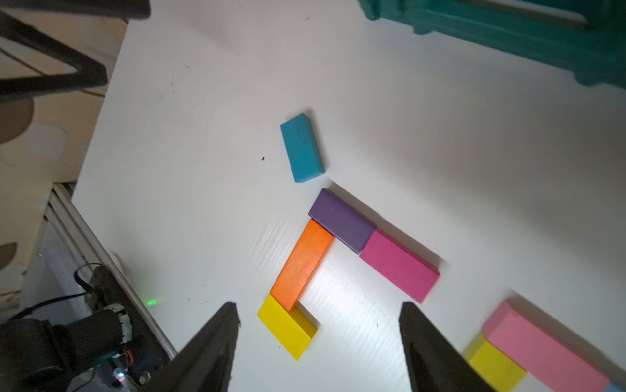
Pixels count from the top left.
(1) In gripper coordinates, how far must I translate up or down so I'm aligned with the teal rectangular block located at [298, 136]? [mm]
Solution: The up/down offset of the teal rectangular block located at [298, 136] from the tool axis, in the gripper's own frame, is 38 millimeters up.
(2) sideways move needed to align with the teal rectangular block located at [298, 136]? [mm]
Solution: Best guess: 16 millimeters left.
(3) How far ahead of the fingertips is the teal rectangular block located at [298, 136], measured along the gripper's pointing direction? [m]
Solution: Something like 0.156 meters.
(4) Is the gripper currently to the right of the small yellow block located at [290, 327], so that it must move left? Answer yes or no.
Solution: Yes
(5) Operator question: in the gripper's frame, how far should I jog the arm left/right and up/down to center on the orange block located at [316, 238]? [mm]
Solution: In the gripper's own frame, pointing the fingers straight at the orange block located at [316, 238] calls for a shift of 2 millimeters right and 42 millimeters down.
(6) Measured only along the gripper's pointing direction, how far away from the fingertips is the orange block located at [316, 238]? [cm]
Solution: The orange block located at [316, 238] is 10.8 centimeters ahead.
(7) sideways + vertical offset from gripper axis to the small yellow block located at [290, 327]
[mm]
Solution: The alignment correction needed for the small yellow block located at [290, 327] in the tool frame is 24 millimeters left and 123 millimeters down.
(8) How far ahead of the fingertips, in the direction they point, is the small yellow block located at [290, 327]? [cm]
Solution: Approx. 7.9 centimeters.
